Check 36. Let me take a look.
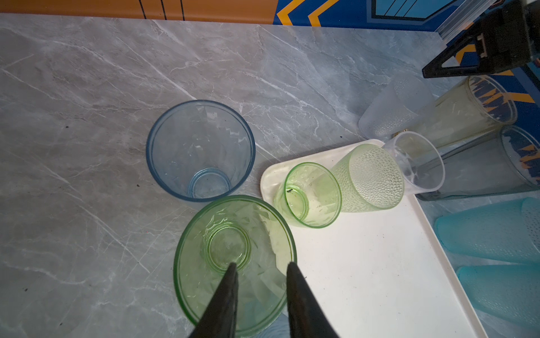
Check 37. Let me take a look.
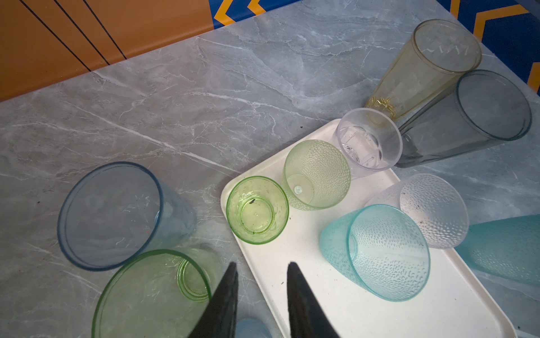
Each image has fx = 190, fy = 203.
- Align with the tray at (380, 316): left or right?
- It's right for the tray at (380, 316).
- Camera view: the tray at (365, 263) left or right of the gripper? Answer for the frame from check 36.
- Right, judging by the image.
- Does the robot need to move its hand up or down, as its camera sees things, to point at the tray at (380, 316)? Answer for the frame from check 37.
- Go down to aim at the tray at (380, 316).
